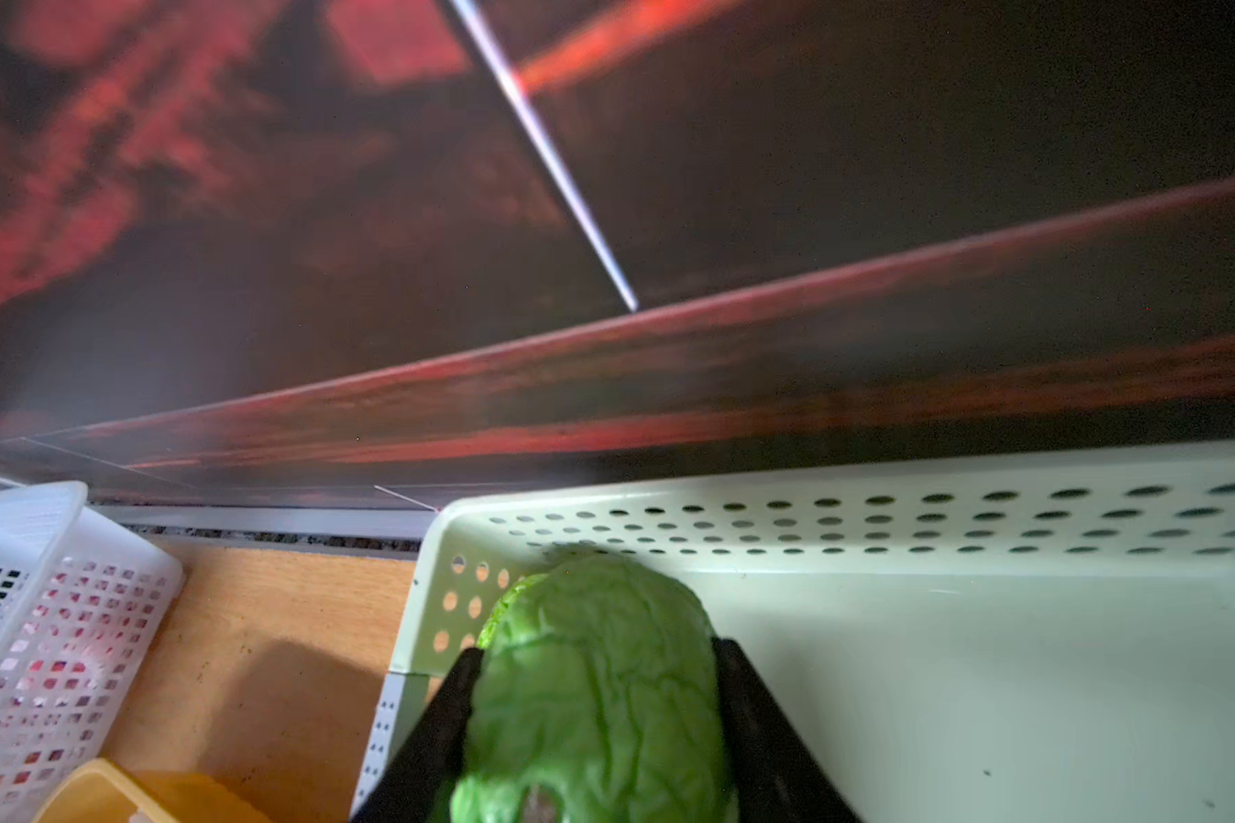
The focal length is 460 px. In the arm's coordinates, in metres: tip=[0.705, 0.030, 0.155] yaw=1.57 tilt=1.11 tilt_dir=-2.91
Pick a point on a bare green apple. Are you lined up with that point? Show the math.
Bare green apple: at (594, 685)
Where the gripper would land if lowered vertically: (587, 669)
Error right in the image ≈ 0.011 m
Error up in the image ≈ -0.005 m
Image right, in the arm's axes = (cos(yaw), sin(yaw)) = (cos(1.57), sin(1.57)) = (0.001, 1.000)
Image up, in the arm's axes = (-sin(yaw), cos(yaw)) = (-1.000, 0.001)
Move = error right × image right + error up × image up = 0.011 × (0.001, 1.000) + (-0.005) × (-1.000, 0.001) = (0.005, 0.011) m
Goal = tip + move = (0.705, 0.030) + (0.005, 0.011) = (0.710, 0.041) m
Length of the move = √(0.005² + 0.011²) = 0.012 m
Lined up (within 0.02 m)? 0.012 < 0.02, so yes
